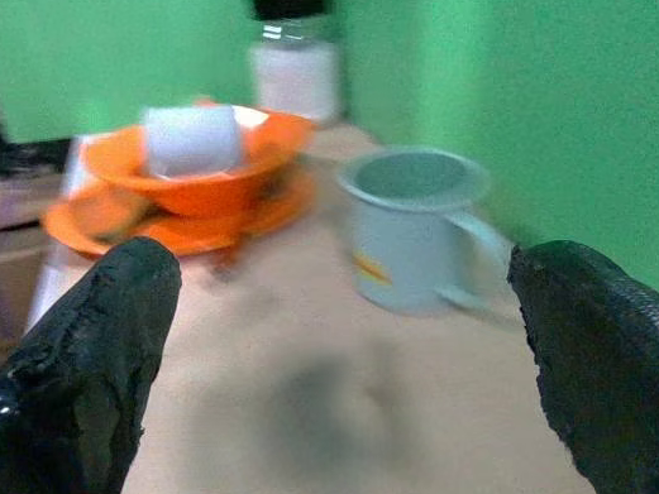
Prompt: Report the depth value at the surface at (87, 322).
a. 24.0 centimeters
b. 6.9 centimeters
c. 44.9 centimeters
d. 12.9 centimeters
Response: b

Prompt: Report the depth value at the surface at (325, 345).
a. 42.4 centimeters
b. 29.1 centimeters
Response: b

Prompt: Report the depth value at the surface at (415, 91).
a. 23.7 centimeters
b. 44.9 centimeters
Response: b

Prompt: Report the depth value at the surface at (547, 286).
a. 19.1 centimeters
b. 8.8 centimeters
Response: b

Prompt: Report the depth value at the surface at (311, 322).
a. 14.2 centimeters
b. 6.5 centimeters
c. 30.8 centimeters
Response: c

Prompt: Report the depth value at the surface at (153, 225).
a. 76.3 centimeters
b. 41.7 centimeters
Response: b

